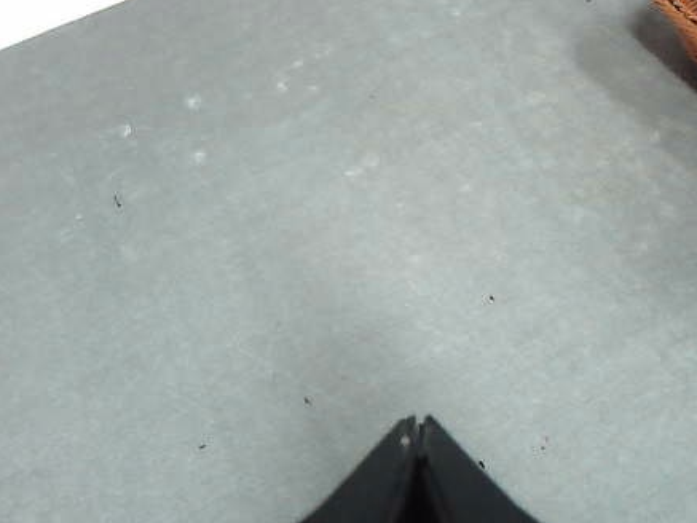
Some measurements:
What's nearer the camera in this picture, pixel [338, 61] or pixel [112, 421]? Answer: I'd say pixel [112, 421].
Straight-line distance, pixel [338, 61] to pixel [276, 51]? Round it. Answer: Looks like 0.07 m.
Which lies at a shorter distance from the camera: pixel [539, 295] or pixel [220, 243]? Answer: It looks like pixel [539, 295] is nearer.
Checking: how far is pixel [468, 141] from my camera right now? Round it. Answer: It's 0.59 m away.
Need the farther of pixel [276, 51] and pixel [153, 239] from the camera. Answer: Pixel [276, 51] is further.
